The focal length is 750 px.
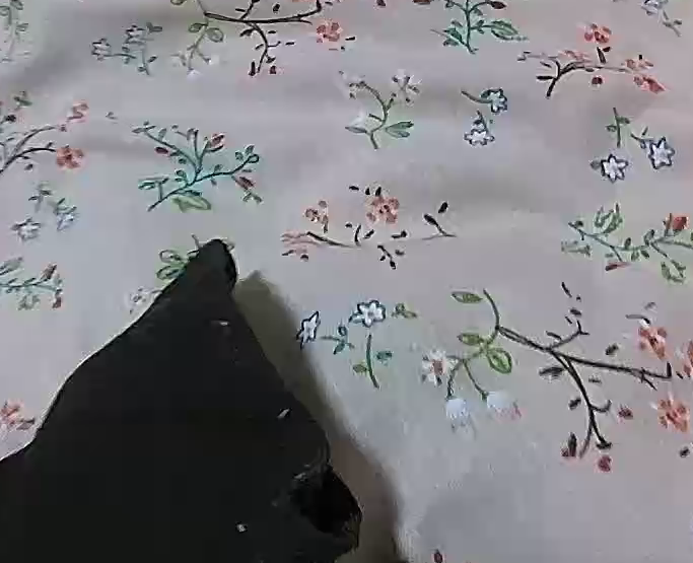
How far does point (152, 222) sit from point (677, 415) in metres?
0.166

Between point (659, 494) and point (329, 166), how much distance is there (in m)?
0.136

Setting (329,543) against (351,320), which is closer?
(329,543)

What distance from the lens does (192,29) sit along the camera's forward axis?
0.885ft

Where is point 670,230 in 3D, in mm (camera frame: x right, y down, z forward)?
(91, -17, 197)

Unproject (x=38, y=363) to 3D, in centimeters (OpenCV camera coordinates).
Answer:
(-9.5, 2.4, 21.8)

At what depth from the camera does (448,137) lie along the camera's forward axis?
22.7 centimetres

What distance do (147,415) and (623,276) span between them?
126mm

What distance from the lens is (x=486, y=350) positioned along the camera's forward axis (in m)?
0.171

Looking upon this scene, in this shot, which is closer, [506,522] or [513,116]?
[506,522]

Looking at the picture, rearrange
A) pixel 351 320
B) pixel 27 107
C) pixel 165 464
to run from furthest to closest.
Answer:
pixel 27 107 → pixel 351 320 → pixel 165 464

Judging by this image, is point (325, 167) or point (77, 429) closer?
point (77, 429)

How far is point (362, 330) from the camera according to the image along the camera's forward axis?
179 mm

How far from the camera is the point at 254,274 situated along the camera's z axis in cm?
21.6

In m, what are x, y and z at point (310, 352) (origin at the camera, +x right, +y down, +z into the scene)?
(-0.009, 0.017, 0.182)

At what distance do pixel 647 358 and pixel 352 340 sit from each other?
7.1 centimetres

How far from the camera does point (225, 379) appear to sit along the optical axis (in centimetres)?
15.3

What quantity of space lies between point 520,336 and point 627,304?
3.2cm

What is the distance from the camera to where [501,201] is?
0.216 meters

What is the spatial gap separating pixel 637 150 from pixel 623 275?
44 mm

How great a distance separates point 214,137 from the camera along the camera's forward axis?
0.808 ft

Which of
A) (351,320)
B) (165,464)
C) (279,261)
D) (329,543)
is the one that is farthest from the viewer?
(279,261)

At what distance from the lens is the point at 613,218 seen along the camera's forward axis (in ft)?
0.674
